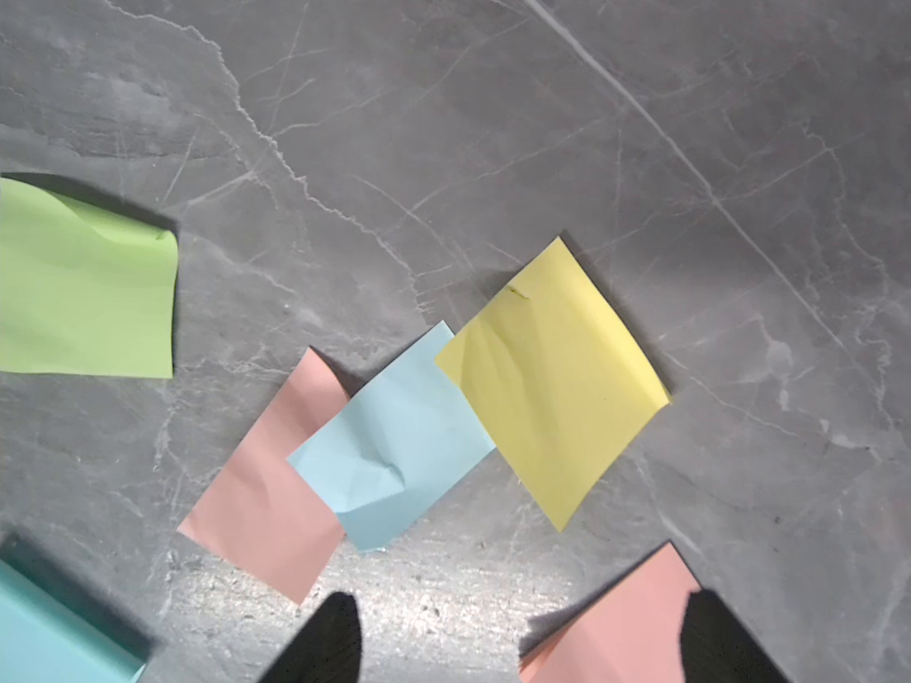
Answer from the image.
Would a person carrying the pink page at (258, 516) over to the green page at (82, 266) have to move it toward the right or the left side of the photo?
Left.
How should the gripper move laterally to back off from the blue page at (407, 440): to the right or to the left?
Right.
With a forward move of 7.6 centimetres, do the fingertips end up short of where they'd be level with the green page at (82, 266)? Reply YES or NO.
YES.
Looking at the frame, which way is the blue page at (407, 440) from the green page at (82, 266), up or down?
Down.
